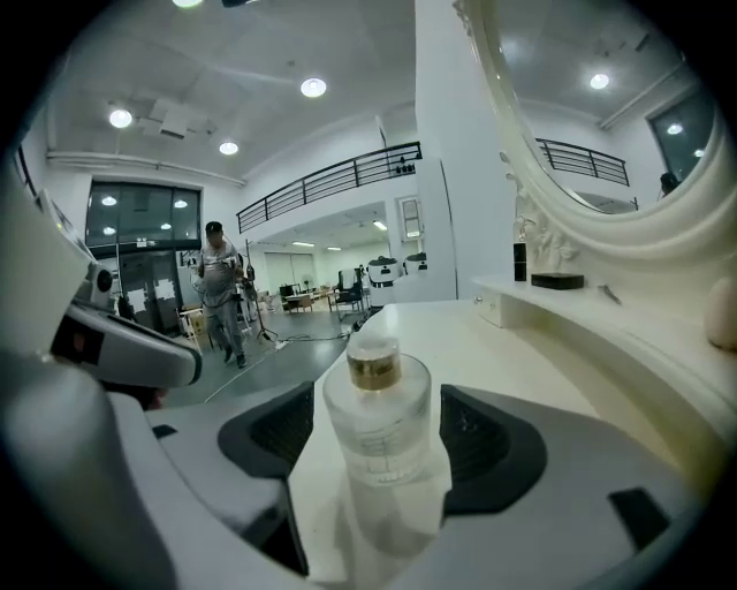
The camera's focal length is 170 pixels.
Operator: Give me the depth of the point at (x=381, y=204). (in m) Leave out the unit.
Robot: 3.696
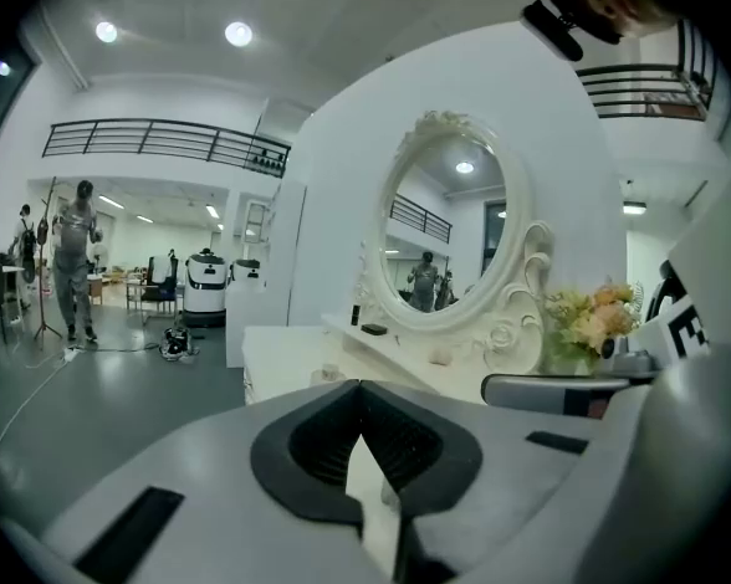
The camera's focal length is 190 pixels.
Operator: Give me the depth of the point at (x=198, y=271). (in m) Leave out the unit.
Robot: 2.203
